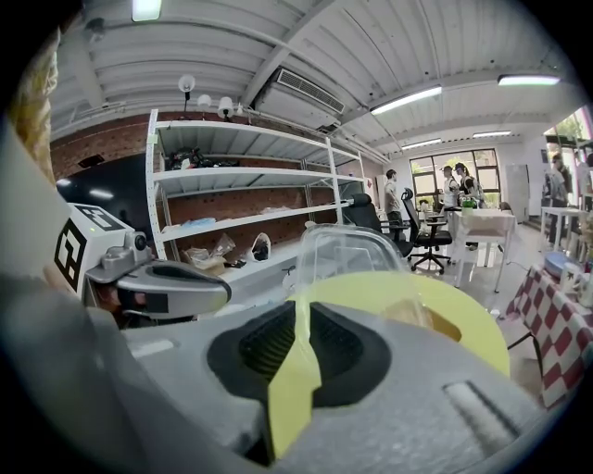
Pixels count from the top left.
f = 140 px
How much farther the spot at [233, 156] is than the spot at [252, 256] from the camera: 1 ft.
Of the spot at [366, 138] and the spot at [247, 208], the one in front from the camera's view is the spot at [247, 208].
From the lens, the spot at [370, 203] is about 6 ft away.
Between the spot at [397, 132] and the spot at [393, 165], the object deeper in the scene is the spot at [393, 165].
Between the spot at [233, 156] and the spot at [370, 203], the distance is 6 ft.
